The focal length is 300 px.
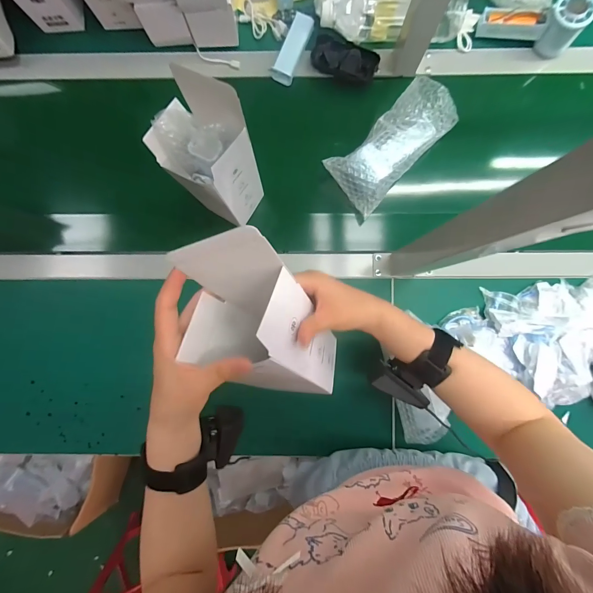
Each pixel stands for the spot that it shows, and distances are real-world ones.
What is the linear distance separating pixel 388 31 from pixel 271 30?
7.75 inches

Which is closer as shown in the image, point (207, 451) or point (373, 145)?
point (207, 451)

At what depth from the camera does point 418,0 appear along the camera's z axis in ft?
1.395

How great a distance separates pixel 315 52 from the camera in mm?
504

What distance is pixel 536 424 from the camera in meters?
0.274

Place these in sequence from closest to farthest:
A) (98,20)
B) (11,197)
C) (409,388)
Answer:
(409,388), (98,20), (11,197)

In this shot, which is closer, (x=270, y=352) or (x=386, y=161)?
(x=270, y=352)

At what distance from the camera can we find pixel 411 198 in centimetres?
59.4

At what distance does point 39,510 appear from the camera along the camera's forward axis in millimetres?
901

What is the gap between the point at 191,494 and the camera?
1.059 feet

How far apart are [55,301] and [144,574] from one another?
56.2 centimetres

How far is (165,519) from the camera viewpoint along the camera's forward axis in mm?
305

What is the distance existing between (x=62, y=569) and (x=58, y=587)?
0.058 meters

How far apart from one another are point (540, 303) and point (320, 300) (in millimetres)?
402

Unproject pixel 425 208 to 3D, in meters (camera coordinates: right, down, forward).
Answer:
(0.250, -0.171, 0.590)

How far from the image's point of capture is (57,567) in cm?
125.7

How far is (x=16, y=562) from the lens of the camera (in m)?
1.239

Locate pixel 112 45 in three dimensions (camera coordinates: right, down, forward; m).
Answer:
(-0.346, -0.472, 0.570)

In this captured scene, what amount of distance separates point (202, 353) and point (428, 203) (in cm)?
51.7

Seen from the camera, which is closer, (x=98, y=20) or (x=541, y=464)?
(x=541, y=464)

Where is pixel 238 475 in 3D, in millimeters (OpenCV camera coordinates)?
(-210, 648, 1096)

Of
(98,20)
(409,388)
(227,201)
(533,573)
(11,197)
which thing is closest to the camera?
(533,573)

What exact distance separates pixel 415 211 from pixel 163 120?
18.32 inches
